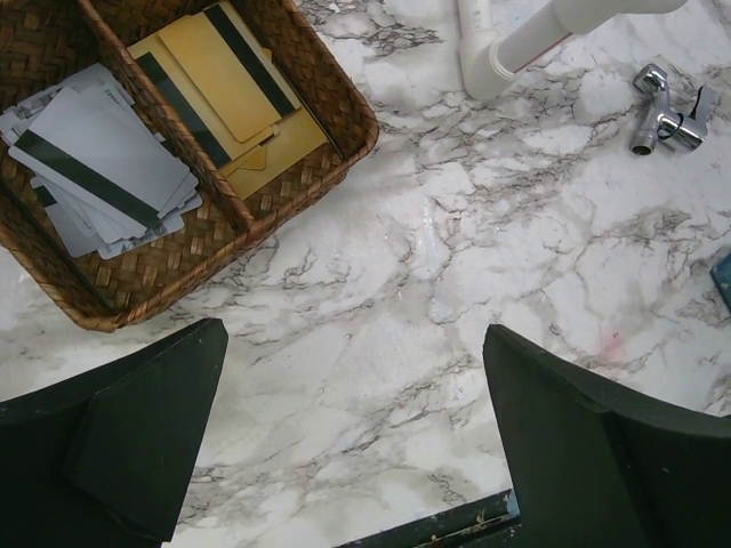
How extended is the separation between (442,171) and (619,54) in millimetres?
233

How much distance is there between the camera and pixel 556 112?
1.311ft

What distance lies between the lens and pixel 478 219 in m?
0.369

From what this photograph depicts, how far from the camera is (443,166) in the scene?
1.185ft

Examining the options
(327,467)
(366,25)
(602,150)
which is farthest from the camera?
(602,150)

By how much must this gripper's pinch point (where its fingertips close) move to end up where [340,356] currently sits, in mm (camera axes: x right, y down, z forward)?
(-14, 38, 179)

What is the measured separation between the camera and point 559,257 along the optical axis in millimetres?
393

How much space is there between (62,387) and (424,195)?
0.300 metres

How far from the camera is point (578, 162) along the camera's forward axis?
405mm

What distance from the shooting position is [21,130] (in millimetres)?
264

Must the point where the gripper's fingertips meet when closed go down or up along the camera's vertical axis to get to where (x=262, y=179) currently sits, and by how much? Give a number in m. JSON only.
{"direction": "up", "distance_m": 0.088}

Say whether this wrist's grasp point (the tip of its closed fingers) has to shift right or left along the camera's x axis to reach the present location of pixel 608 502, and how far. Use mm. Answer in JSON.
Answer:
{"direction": "right", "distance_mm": 45}

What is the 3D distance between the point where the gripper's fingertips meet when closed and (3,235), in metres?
0.169

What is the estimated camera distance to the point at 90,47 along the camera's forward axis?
0.267 metres

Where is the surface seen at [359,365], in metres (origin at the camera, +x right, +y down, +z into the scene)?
(-0.007, 0.064, 0.332)

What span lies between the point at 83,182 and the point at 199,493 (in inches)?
8.34

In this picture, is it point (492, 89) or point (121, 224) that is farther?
point (492, 89)

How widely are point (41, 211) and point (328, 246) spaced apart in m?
0.180

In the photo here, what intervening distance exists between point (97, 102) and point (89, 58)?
2.9 cm

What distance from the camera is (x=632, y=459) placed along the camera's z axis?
0.064 m

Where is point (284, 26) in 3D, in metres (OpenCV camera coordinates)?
(-0.051, -0.154, 0.270)

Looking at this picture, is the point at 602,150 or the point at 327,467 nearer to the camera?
the point at 327,467

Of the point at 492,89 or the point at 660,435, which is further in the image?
the point at 492,89

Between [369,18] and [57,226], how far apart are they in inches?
10.51

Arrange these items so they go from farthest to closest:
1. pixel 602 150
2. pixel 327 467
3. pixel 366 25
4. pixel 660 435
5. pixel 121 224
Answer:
pixel 602 150 > pixel 366 25 > pixel 327 467 > pixel 121 224 > pixel 660 435

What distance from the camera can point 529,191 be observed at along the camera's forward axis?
0.387 m

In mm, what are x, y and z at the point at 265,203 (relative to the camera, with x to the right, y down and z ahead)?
(-72, -53, 313)
